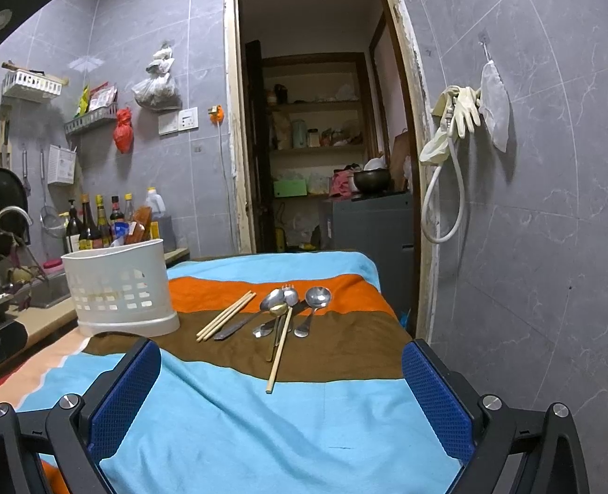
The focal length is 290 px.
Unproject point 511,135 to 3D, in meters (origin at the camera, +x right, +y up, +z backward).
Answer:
(0.586, 0.312, -0.602)

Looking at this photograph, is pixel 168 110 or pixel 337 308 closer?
pixel 337 308

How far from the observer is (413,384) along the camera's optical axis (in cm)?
9.7

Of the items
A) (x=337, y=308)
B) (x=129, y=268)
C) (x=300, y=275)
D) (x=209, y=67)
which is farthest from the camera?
(x=209, y=67)

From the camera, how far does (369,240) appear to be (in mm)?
1415

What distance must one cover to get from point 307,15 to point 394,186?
151.1 cm

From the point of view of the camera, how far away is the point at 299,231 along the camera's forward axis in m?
2.276

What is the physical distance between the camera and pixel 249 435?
18.3cm

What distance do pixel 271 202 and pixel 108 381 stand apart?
6.312 ft

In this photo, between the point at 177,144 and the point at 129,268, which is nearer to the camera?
the point at 129,268

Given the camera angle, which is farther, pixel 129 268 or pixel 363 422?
pixel 129 268

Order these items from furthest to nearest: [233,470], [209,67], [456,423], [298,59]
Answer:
[298,59] > [209,67] > [233,470] > [456,423]

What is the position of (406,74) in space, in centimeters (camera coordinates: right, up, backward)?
(43.3, 70.3, -97.2)

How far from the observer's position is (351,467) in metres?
0.150

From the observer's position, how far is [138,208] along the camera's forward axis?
1035 millimetres

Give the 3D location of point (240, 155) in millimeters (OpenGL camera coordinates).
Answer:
(-232, 344, -1015)

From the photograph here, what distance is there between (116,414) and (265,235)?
1815 mm

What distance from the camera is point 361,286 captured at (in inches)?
20.84

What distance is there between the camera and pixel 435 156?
877 mm

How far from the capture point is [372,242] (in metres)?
1.416

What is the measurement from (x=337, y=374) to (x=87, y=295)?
14.23 inches

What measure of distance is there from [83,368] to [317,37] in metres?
2.590

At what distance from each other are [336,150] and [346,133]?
0.552ft
